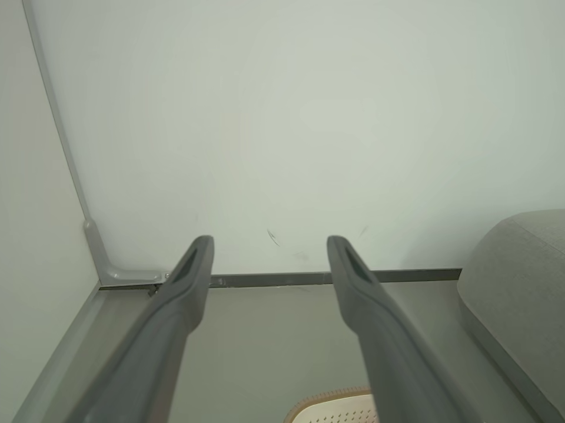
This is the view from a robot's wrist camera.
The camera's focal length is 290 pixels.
In this photo, of the spot at column 478, row 207 and the spot at column 561, row 265, the one closer to the camera is the spot at column 561, row 265.
Between the spot at column 558, row 262 and the spot at column 222, row 177, the nearer to the camera turns out to be the spot at column 558, row 262.
From the viewpoint of this photo, the spot at column 45, row 372 is 21.9in away.
The estimated depth of the spot at column 362, row 106 from the camera is 27.8in.
The spot at column 561, row 265 and the spot at column 45, row 372 are 40.7in apart.
The spot at column 558, row 262 and the spot at column 498, row 236 are 5.4in apart.
The depth of the spot at column 498, row 236 is 24.8in.
